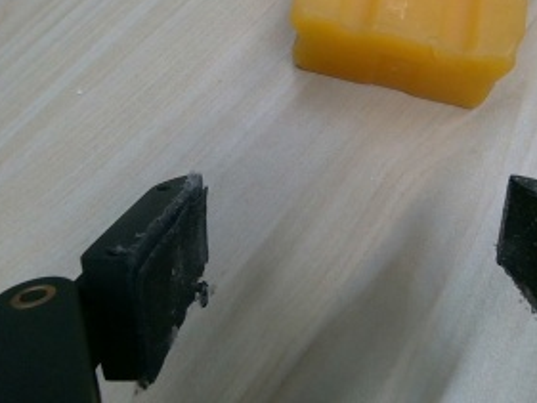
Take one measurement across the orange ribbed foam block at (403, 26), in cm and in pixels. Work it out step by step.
Actual span ~ 7.1 cm
Edges: (293, 26), (526, 26)
Span in pixels = 526 - 293 = 233 px
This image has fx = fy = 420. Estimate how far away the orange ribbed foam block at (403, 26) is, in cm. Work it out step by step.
Depth = focal length * actual span / span in pixels = 420 * 7.1 / 233 = 12.8 cm
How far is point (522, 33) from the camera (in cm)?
12.4
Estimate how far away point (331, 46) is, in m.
0.133
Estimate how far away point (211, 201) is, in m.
0.137
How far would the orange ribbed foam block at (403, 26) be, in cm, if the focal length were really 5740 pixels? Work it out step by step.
Depth = focal length * actual span / span in pixels = 5740 * 7.1 / 233 = 174.9 cm
